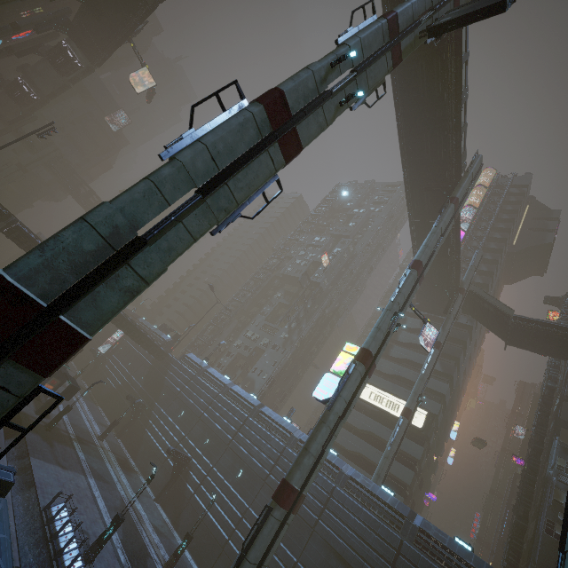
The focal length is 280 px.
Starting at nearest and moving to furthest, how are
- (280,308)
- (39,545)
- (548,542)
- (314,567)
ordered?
(39,545), (314,567), (548,542), (280,308)

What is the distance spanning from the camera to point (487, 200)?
6050 cm

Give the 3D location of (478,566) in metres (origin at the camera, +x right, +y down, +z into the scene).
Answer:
(13.24, 19.21, 19.30)

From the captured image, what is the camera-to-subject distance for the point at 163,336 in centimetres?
5122

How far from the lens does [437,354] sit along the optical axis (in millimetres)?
33344

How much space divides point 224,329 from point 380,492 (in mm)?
46775

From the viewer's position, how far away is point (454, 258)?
3669cm

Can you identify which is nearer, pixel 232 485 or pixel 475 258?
pixel 232 485

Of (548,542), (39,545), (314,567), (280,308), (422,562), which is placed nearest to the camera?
(39,545)

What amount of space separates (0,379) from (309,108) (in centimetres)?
1133

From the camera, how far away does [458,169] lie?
96.0 feet

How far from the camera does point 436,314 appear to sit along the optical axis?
44781 millimetres

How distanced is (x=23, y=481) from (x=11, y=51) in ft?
206

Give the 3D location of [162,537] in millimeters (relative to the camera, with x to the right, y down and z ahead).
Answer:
(-10617, 22207, 24891)

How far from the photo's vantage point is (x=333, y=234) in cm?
7588

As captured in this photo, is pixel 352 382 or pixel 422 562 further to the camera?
pixel 422 562

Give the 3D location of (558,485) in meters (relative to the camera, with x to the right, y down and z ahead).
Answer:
(26.72, 19.64, 27.62)

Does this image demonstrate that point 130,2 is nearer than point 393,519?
No

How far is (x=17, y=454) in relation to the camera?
70.1ft

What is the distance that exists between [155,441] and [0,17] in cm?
7198

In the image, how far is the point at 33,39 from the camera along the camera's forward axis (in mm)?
47000

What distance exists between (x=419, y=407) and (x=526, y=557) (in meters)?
16.3

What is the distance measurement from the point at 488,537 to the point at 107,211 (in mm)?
79533
